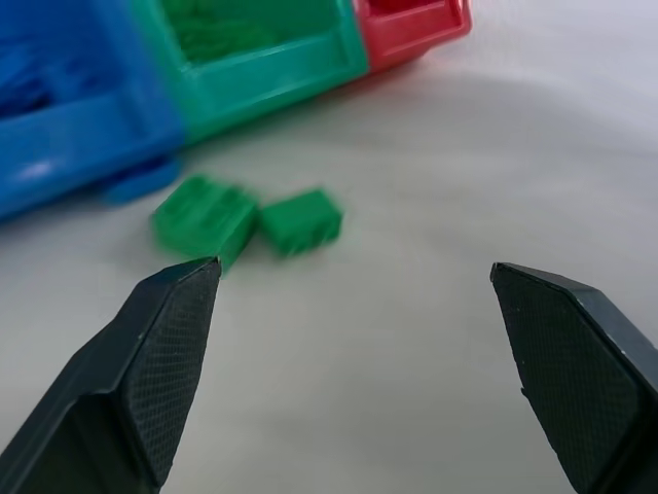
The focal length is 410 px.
**The red bin seen at 401,30 and the small green block seen at 300,223: which one is nearer to the camera?
1) the small green block 2) the red bin**
1

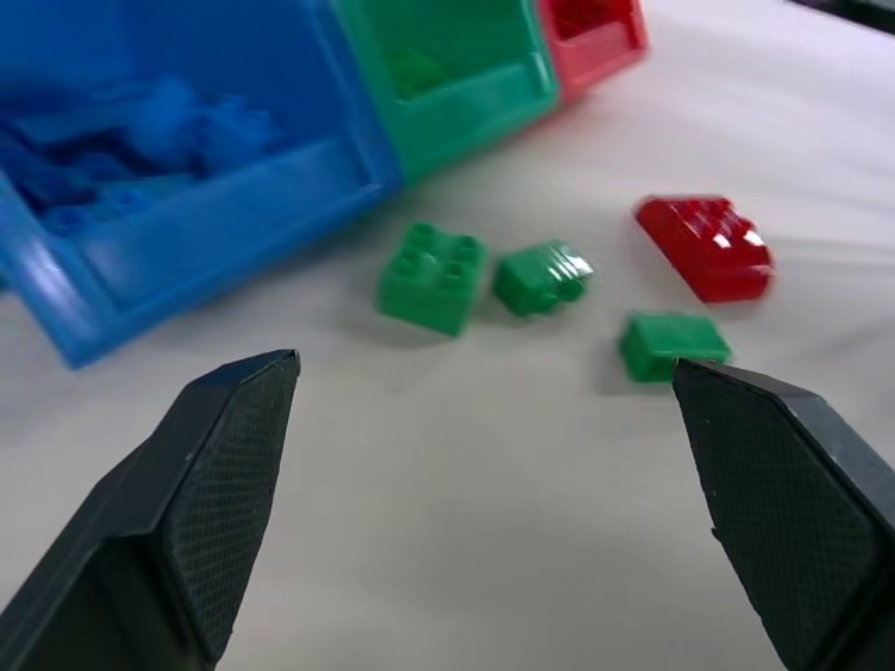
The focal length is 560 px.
**The small green block seen at 430,280 and the small blue block seen at 160,129: which one is nearer to the camera?
1) the small blue block 2) the small green block**
2

